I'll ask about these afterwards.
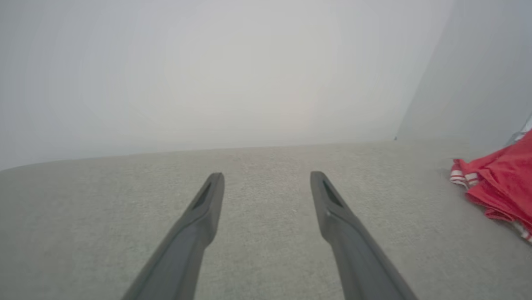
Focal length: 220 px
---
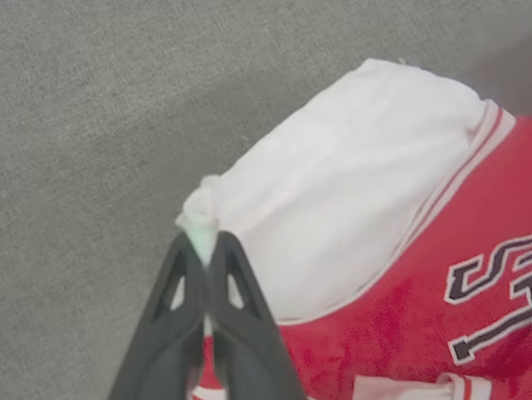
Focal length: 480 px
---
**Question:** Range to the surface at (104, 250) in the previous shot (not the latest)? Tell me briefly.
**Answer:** Depth: 21.3 cm.

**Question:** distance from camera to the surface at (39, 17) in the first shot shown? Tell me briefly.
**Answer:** Maybe 32.8 cm.

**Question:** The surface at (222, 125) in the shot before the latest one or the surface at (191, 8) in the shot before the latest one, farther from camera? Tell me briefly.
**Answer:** The surface at (222, 125) in the shot before the latest one is further.

